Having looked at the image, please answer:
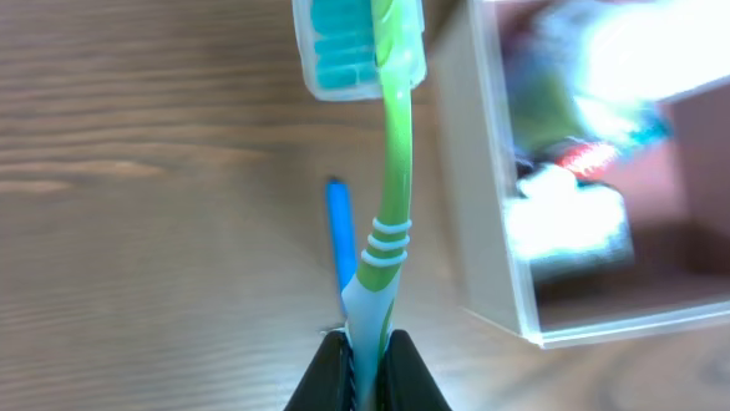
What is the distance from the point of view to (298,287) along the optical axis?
0.283 metres

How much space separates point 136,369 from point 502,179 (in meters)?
0.262

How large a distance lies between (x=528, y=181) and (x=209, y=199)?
0.738ft

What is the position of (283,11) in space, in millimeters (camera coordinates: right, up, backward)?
(-60, 143, -297)

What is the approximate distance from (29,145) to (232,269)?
16.1 cm

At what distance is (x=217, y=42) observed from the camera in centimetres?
28.9

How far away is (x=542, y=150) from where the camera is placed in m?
0.274

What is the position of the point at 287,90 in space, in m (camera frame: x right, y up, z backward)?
(-0.057, 0.083, -0.292)

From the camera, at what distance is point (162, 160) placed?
0.911 feet

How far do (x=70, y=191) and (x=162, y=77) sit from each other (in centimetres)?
10.0

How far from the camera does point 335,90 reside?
0.078m

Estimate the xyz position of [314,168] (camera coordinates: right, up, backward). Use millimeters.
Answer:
(-36, 26, -290)

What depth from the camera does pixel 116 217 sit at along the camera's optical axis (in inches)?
10.66

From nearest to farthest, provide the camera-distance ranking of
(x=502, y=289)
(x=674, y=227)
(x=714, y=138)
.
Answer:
(x=502, y=289) < (x=714, y=138) < (x=674, y=227)

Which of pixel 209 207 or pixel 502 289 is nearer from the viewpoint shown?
pixel 502 289

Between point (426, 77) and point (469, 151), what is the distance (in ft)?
0.274

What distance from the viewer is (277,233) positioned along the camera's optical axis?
0.284 meters

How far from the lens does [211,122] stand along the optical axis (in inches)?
11.18

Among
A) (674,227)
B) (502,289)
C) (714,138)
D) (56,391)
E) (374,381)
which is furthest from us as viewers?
(674,227)

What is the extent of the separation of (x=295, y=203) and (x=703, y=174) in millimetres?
301

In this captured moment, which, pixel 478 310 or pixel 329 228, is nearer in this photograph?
pixel 478 310

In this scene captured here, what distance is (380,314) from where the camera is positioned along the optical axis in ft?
0.264

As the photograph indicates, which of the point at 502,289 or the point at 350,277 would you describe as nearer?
the point at 502,289
